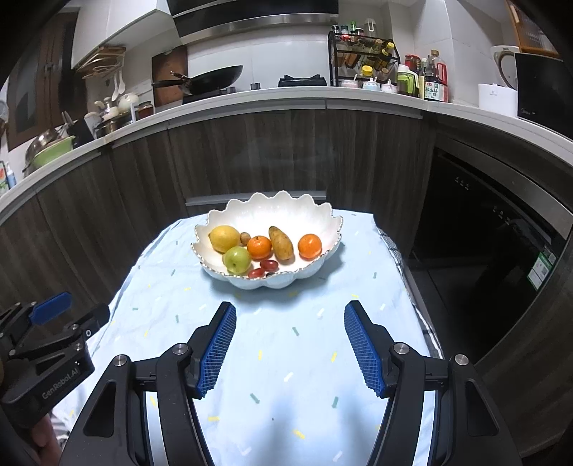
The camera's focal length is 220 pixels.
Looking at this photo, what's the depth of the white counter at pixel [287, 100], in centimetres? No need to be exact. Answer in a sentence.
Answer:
The camera is separated from the white counter at pixel [287, 100] by 60 cm.
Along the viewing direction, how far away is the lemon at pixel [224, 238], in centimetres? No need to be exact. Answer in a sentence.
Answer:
Measured from the camera, the lemon at pixel [224, 238] is 40 cm away.
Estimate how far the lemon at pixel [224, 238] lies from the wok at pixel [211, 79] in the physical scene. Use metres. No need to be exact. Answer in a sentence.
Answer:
Measured point to point, the wok at pixel [211, 79] and the lemon at pixel [224, 238] are 0.80 m apart.
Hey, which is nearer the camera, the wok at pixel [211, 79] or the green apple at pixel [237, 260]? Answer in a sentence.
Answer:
Comparing how far the wok at pixel [211, 79] and the green apple at pixel [237, 260] are from the camera, the nearer is the green apple.
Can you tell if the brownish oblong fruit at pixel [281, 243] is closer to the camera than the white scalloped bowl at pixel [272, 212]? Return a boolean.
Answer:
true
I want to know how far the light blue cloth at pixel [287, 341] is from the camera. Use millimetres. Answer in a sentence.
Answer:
Relative to the camera, the light blue cloth at pixel [287, 341] sits at a depth of 282 mm.
